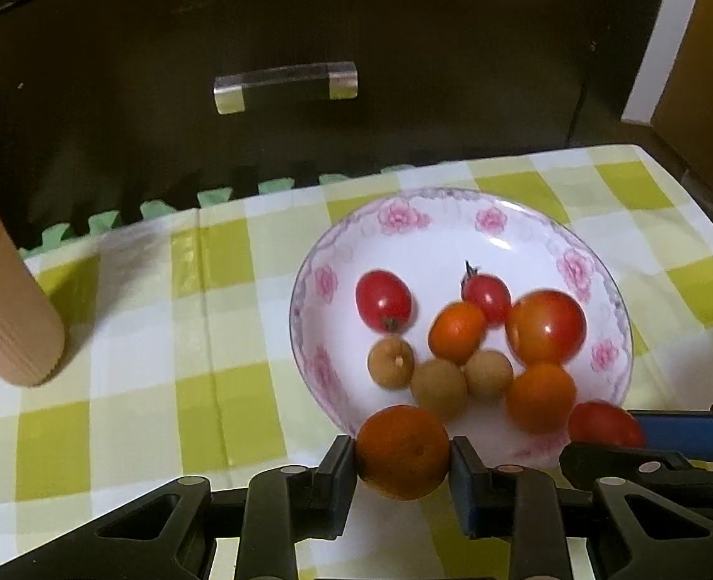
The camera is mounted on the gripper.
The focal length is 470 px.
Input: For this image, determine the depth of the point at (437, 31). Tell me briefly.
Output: The point at (437, 31) appears at a camera distance of 275 millimetres.
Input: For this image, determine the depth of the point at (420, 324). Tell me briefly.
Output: The point at (420, 324) appears at a camera distance of 261 millimetres.
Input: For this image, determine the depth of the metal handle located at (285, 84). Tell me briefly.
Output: The metal handle located at (285, 84) appears at a camera distance of 273 millimetres.
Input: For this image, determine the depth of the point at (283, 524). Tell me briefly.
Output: The point at (283, 524) appears at a camera distance of 79 millimetres.
